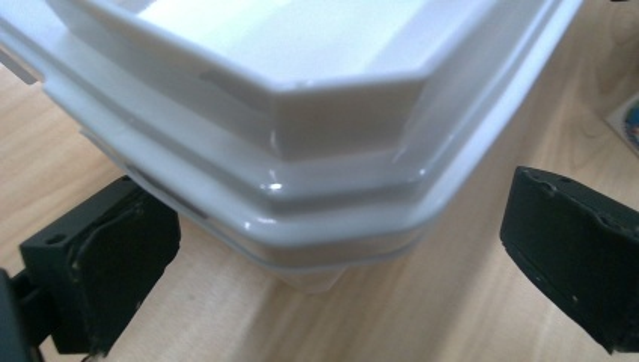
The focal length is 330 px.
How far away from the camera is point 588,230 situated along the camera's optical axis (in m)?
0.062

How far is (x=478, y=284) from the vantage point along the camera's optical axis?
161 millimetres

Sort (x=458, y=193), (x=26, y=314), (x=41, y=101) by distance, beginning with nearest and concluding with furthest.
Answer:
(x=26, y=314)
(x=458, y=193)
(x=41, y=101)

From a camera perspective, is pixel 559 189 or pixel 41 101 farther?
pixel 41 101

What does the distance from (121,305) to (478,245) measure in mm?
161

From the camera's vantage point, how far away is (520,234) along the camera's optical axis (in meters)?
0.078

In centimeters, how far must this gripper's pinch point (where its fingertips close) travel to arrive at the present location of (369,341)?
8.1

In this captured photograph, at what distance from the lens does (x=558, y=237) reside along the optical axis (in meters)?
0.068

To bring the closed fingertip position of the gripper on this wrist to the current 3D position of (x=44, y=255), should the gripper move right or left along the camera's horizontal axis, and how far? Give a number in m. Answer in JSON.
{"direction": "left", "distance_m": 0.055}

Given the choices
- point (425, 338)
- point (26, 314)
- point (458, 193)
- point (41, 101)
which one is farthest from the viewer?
point (41, 101)

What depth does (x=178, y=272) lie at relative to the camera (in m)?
0.160

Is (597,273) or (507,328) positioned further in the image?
(507,328)

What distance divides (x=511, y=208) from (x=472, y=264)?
9.6 centimetres

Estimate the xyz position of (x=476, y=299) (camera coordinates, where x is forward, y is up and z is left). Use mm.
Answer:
(157, -57, -76)

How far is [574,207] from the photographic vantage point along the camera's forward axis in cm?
6.4

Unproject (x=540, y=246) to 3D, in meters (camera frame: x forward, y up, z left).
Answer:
(0.073, -0.015, -0.050)

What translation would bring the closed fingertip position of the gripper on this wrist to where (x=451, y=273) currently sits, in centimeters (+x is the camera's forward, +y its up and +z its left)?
(5.1, -4.4, -5.6)

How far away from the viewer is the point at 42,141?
0.629 ft

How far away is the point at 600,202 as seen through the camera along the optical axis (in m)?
0.064

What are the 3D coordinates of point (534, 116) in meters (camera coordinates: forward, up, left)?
(0.208, 0.041, -0.138)

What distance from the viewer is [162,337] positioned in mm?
147

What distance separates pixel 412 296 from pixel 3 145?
243 millimetres

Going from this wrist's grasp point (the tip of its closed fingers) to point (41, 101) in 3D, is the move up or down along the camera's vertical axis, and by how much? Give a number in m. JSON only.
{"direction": "up", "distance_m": 0.052}

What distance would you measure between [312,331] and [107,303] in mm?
107

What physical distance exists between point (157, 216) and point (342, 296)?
0.348 ft

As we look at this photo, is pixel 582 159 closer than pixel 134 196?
No

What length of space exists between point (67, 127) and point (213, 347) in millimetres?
159
